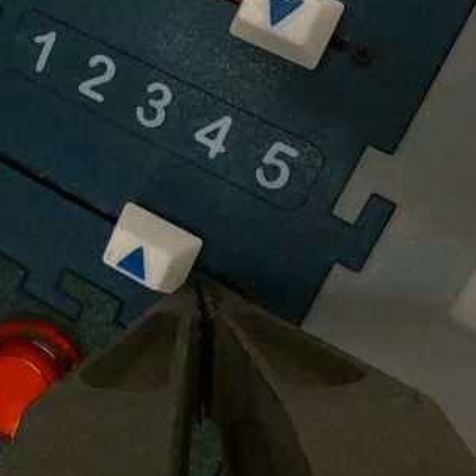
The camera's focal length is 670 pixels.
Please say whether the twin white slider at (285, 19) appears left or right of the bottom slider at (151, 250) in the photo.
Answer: right
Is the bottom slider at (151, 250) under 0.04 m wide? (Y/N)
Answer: Y
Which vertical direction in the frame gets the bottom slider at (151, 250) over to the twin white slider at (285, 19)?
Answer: up
